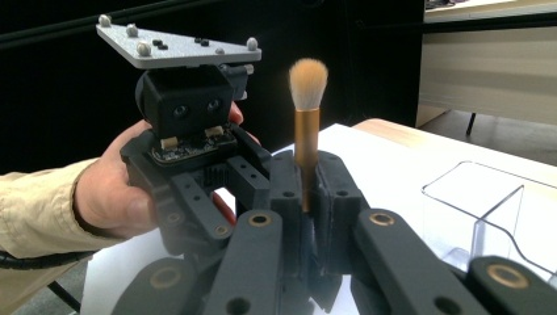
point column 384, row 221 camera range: 7.0 cm
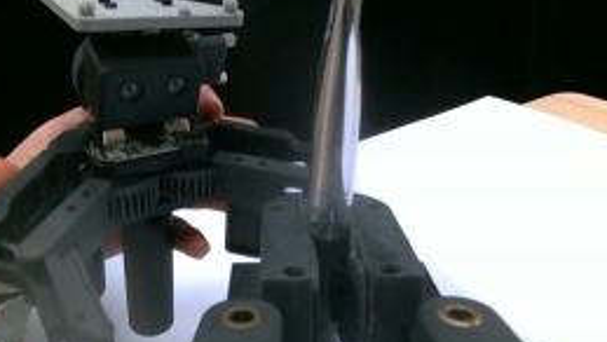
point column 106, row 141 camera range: 19.9 cm
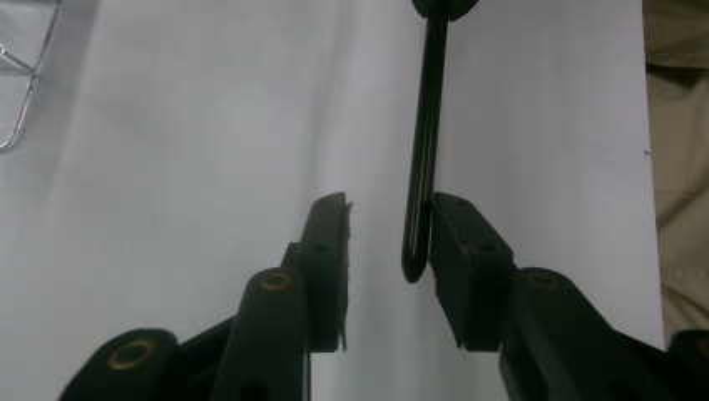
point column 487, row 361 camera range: 16.0 cm
